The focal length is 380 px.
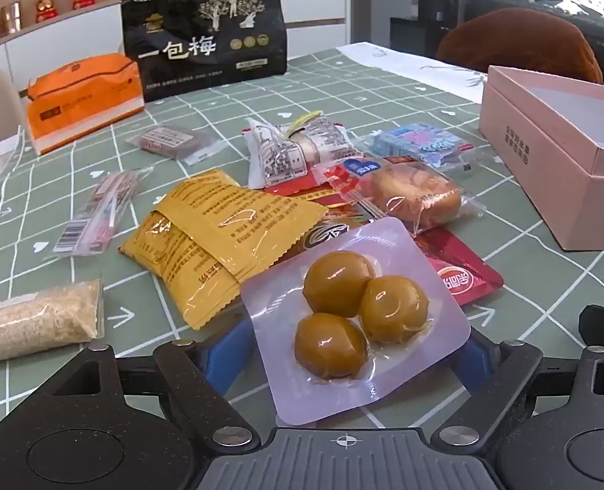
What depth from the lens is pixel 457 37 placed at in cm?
95.9

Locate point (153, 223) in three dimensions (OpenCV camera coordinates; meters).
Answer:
(-0.083, -0.011, 0.204)

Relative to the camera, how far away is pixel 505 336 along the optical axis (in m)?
0.151

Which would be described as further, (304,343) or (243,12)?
(243,12)

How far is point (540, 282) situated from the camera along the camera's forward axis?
174 mm

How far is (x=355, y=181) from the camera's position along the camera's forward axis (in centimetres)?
20.5

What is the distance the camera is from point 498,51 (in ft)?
2.849

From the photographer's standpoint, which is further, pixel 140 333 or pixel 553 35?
pixel 553 35

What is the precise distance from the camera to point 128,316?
0.179 meters

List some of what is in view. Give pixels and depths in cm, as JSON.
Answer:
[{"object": "wrapped bun", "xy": [416, 195], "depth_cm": 20.0}, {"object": "white wrapper", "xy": [292, 149], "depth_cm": 24.0}, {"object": "egg pack", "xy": [351, 319], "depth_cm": 14.4}, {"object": "red packet", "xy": [457, 275], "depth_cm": 17.2}, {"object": "yellow packet", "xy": [210, 237], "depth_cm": 18.1}, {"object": "blue pack", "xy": [421, 144], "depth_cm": 27.8}]

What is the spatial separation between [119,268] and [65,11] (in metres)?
1.406

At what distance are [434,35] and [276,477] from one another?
7.859ft

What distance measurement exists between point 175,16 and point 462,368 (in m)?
0.537

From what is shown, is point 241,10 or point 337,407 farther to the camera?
point 241,10

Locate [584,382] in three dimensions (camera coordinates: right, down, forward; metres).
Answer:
(0.060, 0.031, 0.063)

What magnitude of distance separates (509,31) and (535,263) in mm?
997

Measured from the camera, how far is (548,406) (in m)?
0.110

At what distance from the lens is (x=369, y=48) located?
62.4 centimetres
